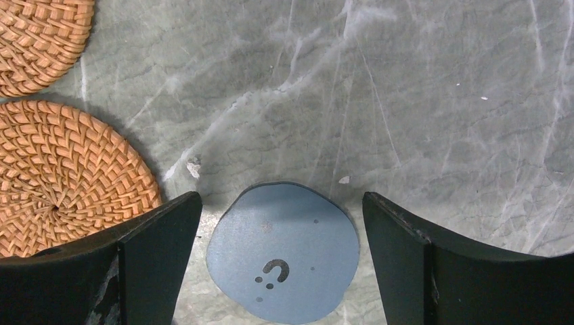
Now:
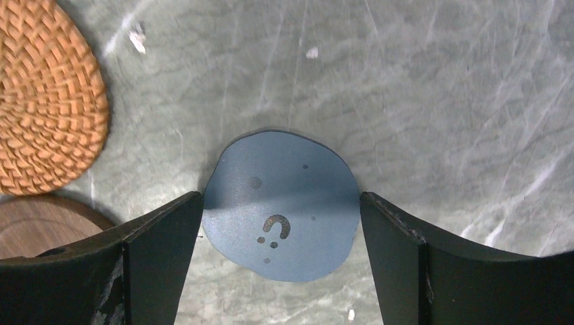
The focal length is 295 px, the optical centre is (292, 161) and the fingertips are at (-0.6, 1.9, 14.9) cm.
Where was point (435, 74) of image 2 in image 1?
[449, 196]
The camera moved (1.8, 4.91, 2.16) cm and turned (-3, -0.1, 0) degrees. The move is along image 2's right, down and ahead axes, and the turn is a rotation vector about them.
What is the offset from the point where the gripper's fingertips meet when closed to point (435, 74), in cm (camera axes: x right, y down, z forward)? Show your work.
Match in image 1: (449, 196)
Lens distortion: small
With the camera's turn undone = (449, 196) rotated by (3, 0.1, 0) degrees = (449, 180)
Shift in y = 180 − 74 = 106 px
Pixels from centre = 180 − 161 = 19 px
Depth = (focal length × move down − pixels from centre × move ahead) / shift = (295 × 4.91 − 19 × 2.16) / 106 = (1448.45 − 41.04) / 106 = 1407.41 / 106 = 13.3 cm
Right of the camera = (x − centre x) × depth / focal length = (435 − 292) × 13.3 / 295 = 6.4 cm
Down from the camera = (y − centre y) × depth / focal length = (74 − 161) × 13.3 / 295 = -3.9 cm
From the fingertips = (right, down, depth) − fingertips = (6.4, -3.9, 13.3) − (-0.6, 1.9, 14.9) = (7.0, -5.8, -1.6) cm
If I closed now, would that point be between the fingertips? no
